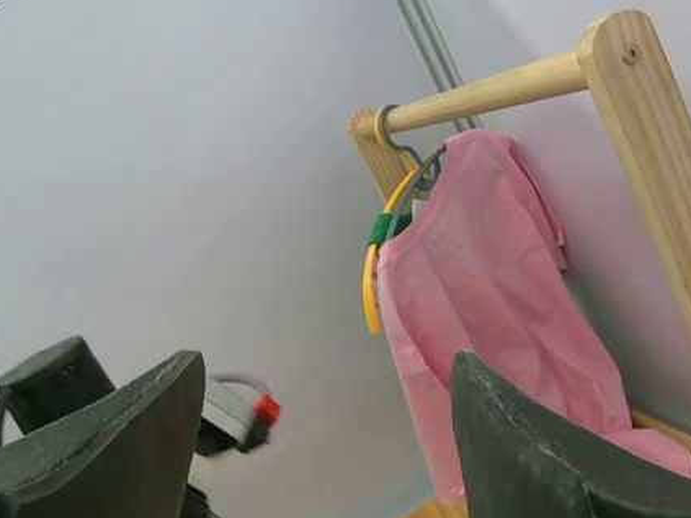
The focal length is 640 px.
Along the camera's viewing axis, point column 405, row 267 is 0.73 m out.
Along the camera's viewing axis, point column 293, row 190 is 0.95 m out.
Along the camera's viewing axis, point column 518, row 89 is 0.47 m out.
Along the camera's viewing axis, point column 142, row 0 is 0.87 m out.
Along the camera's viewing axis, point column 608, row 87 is 0.38 m out.
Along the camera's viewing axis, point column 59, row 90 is 0.86 m out.
